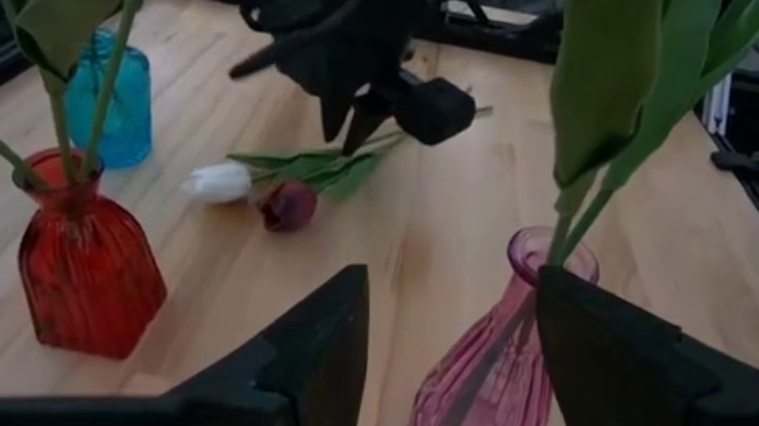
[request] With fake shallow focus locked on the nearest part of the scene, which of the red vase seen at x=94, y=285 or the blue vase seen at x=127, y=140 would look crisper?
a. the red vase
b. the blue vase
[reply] a.
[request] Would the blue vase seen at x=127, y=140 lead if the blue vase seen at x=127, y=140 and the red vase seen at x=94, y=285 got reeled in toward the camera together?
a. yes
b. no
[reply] b.
